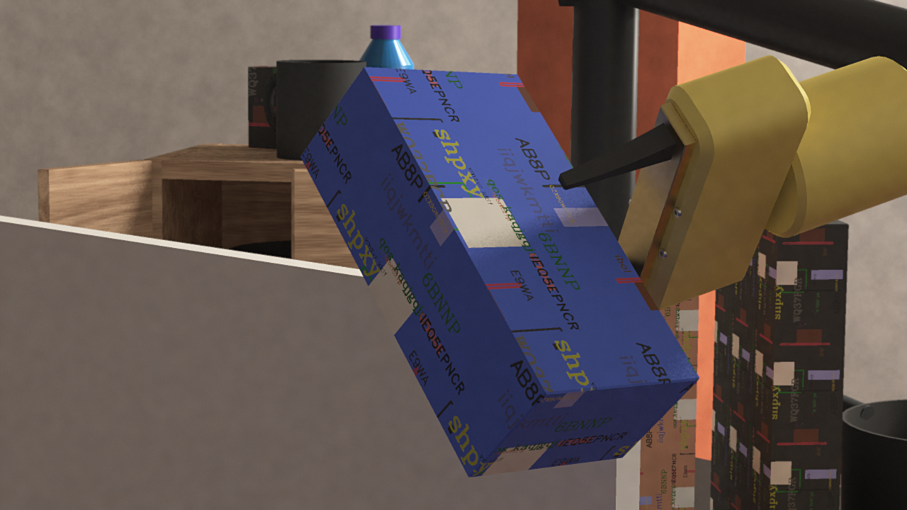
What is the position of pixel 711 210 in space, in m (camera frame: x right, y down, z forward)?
(0.117, -0.020, 0.939)

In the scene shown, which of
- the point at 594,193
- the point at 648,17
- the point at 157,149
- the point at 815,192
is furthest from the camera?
the point at 157,149

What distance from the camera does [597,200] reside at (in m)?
1.276

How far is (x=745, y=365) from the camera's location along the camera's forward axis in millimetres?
1755

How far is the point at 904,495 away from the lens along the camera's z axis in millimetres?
1751

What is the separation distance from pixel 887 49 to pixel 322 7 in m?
4.069

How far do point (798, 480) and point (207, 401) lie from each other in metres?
0.548

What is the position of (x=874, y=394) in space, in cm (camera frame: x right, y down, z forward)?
(102.2, 34.0, 504.1)

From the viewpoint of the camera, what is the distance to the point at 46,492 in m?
1.505

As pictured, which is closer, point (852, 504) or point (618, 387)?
point (618, 387)

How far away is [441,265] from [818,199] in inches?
7.39

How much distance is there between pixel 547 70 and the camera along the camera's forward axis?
3.111 meters

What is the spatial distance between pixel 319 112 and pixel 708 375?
126.0cm

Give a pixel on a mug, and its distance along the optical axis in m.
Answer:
(305, 99), 1.948 m

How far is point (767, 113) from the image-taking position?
0.903 meters

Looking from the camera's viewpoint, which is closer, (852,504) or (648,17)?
(852,504)

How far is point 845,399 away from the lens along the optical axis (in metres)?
1.905

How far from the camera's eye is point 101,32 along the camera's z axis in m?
5.138
